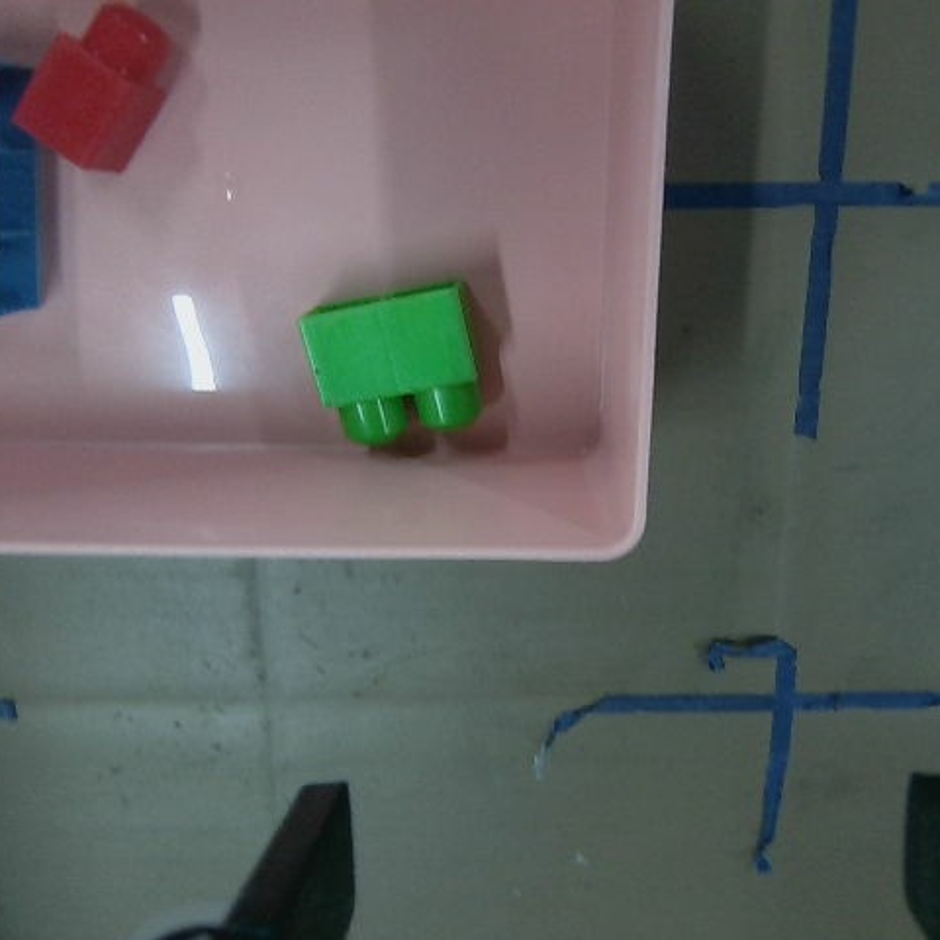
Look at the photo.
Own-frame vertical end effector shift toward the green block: Up.
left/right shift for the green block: 0.08 metres left.
